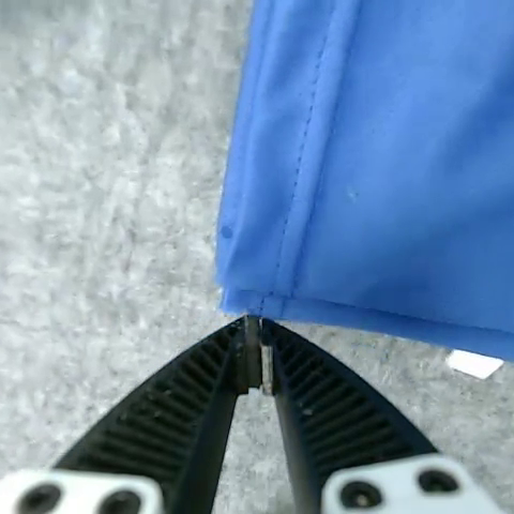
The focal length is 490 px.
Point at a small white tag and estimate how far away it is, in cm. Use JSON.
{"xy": [475, 364], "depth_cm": 14.7}
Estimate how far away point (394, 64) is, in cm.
10.6
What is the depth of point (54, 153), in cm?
12.2
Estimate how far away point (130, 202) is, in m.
0.128
